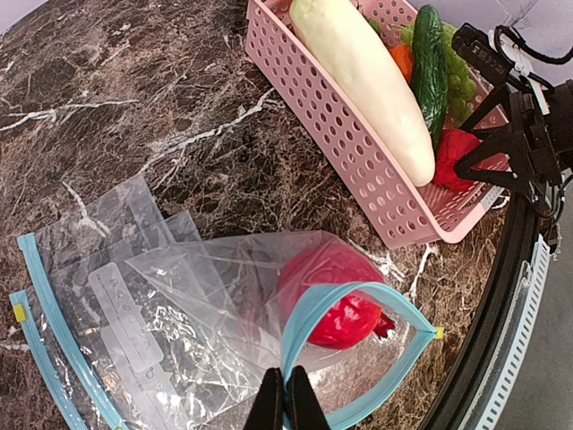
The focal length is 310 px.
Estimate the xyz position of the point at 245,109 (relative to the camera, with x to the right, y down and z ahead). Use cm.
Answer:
(-3.3, -10.5, 29.1)

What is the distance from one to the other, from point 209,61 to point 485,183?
312mm

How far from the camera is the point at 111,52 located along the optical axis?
0.28m

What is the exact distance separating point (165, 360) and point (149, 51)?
12.19 inches

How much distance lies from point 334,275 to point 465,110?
260 mm

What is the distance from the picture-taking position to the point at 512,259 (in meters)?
0.33

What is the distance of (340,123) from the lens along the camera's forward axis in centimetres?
24.5

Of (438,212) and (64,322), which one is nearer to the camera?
(64,322)

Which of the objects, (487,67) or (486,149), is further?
(486,149)

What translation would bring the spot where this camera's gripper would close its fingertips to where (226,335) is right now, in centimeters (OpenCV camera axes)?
(-4.3, 3.9, 13.3)

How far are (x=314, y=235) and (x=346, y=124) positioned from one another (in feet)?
0.33

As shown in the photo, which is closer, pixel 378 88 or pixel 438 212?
pixel 378 88

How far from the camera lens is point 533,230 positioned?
354 mm

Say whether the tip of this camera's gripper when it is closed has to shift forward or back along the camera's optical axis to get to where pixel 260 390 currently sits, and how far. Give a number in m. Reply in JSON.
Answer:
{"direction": "back", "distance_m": 0.017}

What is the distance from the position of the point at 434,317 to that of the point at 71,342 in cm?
33.3

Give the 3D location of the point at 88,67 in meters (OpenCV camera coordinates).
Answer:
(-0.209, -0.163, 0.265)

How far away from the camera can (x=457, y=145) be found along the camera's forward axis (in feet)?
0.88

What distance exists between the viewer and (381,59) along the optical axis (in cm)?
20.8

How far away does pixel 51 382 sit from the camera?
175mm

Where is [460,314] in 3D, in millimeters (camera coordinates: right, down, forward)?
(197, 107, 281)

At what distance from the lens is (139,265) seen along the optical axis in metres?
0.23

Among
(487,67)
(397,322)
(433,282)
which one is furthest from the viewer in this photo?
(433,282)

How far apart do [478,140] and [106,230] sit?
366mm

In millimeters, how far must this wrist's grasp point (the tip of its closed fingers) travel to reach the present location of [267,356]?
146

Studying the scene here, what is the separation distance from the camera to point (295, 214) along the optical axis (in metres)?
0.27

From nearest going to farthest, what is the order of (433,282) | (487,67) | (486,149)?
(487,67), (486,149), (433,282)

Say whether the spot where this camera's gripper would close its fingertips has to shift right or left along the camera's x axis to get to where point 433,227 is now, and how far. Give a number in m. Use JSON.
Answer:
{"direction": "right", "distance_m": 0.110}
